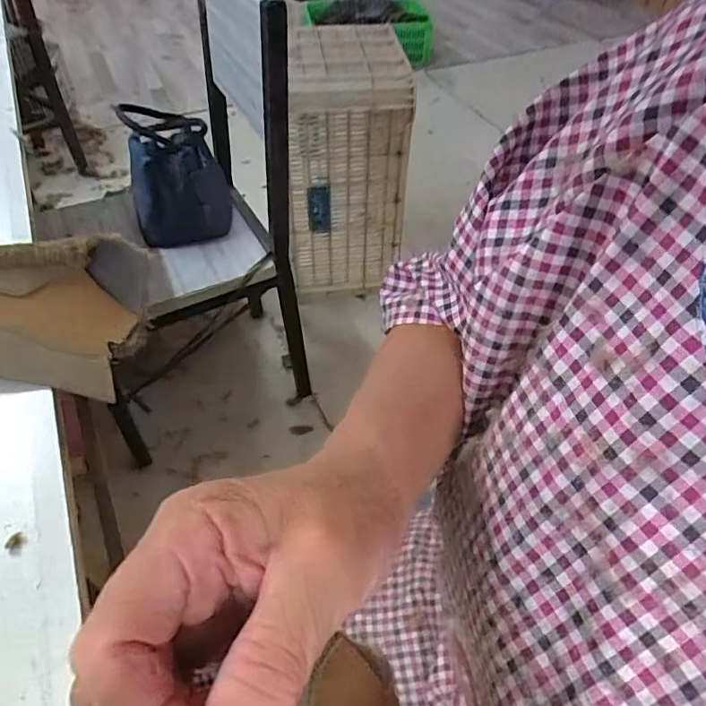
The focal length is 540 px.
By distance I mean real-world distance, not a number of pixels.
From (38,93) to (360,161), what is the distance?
3.873 feet

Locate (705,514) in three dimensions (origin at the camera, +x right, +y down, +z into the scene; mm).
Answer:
(123, 56, 189)

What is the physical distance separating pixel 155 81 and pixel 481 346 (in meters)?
2.212

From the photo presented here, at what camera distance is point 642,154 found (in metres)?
0.210

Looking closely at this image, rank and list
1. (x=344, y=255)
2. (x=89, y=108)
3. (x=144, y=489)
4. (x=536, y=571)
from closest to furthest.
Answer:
(x=536, y=571) < (x=144, y=489) < (x=344, y=255) < (x=89, y=108)

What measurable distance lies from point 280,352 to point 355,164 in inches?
18.99

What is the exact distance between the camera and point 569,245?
0.790 ft

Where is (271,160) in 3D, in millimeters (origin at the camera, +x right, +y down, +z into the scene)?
(-163, -383, 1082)

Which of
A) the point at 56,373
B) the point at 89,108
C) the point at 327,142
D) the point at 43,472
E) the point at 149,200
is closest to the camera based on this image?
the point at 43,472

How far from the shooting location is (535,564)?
0.228 metres

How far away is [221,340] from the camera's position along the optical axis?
122.9 centimetres

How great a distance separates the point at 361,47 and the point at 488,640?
4.480 ft

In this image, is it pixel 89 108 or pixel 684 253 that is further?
pixel 89 108

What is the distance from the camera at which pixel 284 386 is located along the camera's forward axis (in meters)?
1.332

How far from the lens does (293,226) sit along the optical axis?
4.267 feet

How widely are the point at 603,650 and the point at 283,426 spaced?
1.052 metres

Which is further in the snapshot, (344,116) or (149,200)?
(344,116)

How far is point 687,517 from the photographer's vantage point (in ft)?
0.629

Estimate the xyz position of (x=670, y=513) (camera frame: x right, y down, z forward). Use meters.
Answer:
(0.114, 0.058, 0.195)

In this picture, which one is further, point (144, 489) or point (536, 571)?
point (144, 489)

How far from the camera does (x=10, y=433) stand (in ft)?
1.281

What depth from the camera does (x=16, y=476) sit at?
367 mm

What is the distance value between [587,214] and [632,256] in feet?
0.103
